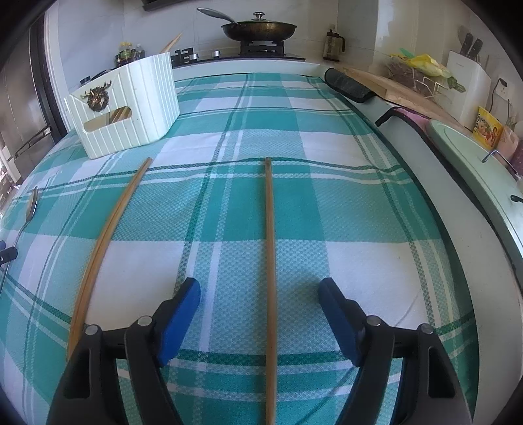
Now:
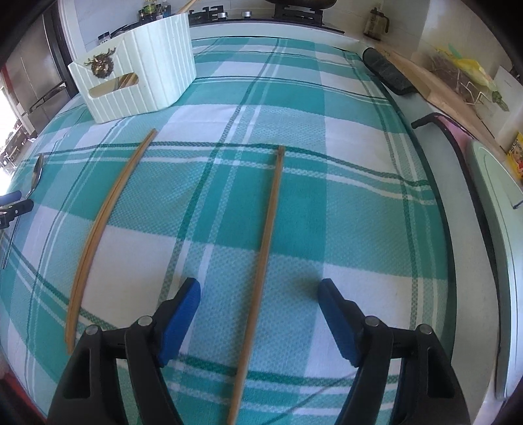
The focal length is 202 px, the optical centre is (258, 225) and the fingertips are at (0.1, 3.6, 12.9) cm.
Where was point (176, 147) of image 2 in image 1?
[172, 169]
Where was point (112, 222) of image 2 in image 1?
[116, 237]
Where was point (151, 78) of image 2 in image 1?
[143, 112]
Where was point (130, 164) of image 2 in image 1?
[130, 187]
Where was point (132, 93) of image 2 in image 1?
[125, 127]
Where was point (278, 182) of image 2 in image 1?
[270, 185]
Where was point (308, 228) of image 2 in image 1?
[304, 217]
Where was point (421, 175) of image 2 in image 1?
[393, 162]
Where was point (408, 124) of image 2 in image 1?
[373, 125]
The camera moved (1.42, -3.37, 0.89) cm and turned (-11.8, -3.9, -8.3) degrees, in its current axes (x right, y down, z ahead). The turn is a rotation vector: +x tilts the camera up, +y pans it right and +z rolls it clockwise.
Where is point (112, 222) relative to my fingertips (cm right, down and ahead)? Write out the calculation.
Same point in image 1: (116, 237)
Lens distortion: large, but it mostly cancels out here
With the camera's turn undone = (116, 237) rotated by (11.8, 3.9, 8.3) degrees = (136, 176)
Shift in y = 176 - 222 = -46 px
Pixels from centre = 176 - 225 = -49 px
Depth = (focal length · move down - pixels from centre · move ahead) / shift = (202 · (-3.37) - (-49) · 0.89) / (-46) = (-680.74 - (-43.61)) / (-46) = -637.13 / (-46) = 13.9 cm
Right of the camera ≈ -12.5 cm
Down from the camera ≈ -0.3 cm
From the fingertips = (right, down, depth) - fingertips = (-12.5, -0.3, 13.9) - (0.1, 3.6, 12.9) = (-12.6, -3.9, 1.0) cm
Between the fingers? no
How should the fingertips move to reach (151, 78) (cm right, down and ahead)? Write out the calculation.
Same point in image 1: (143, 112)
Lens distortion: too large to triangulate
Depth by eye ≈ 16.3 cm
Right of the camera ≈ -12.4 cm
Down from the camera ≈ -17.2 cm
From the fingertips = (right, down, depth) - fingertips = (-12.4, -17.2, 16.3) - (0.1, 3.6, 12.9) = (-12.5, -20.8, 3.4) cm
Between the fingers? no
